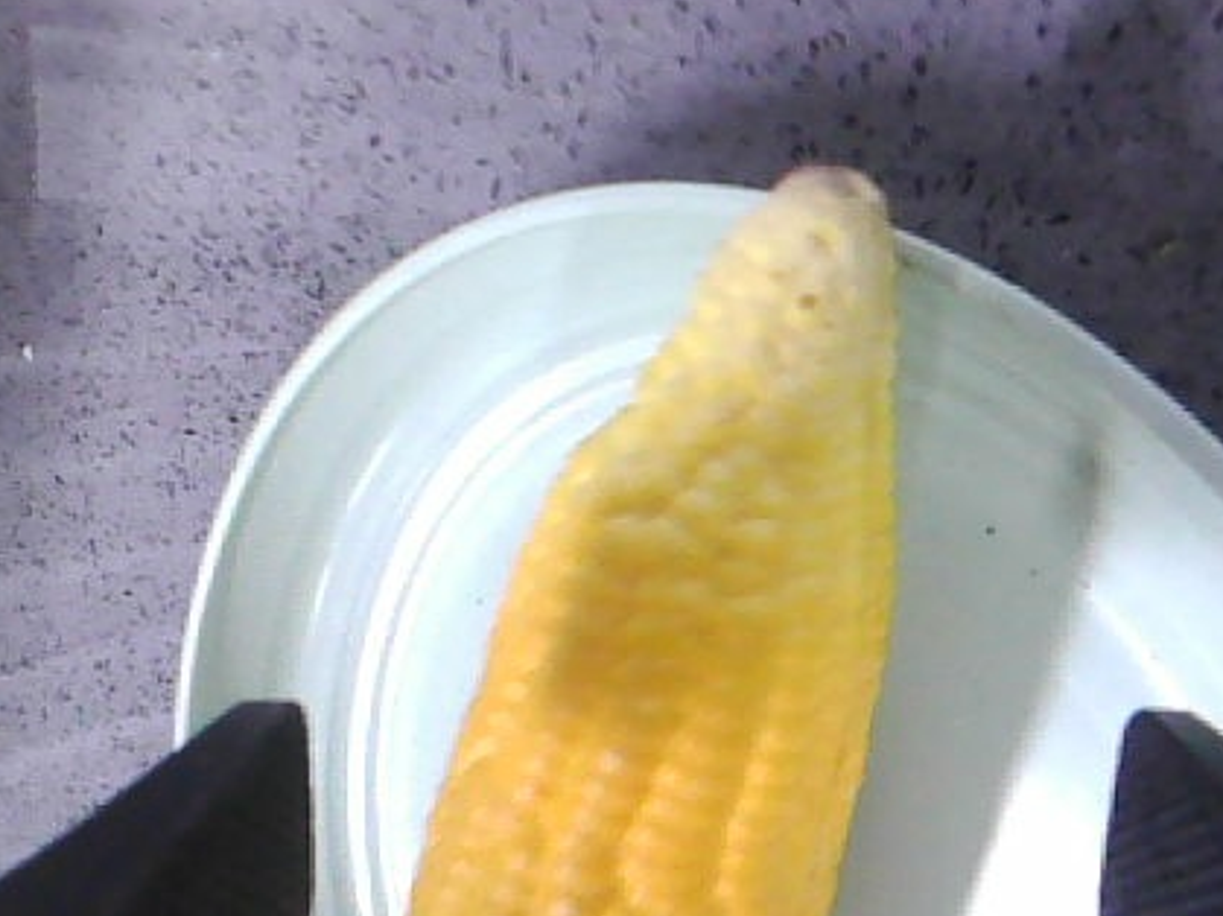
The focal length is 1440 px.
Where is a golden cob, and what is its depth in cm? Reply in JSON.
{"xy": [626, 876], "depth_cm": 13.9}
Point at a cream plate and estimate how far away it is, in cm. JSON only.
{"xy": [1101, 567], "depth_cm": 15.1}
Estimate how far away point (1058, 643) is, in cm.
15.7
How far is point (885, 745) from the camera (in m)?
0.17
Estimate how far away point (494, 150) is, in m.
0.22
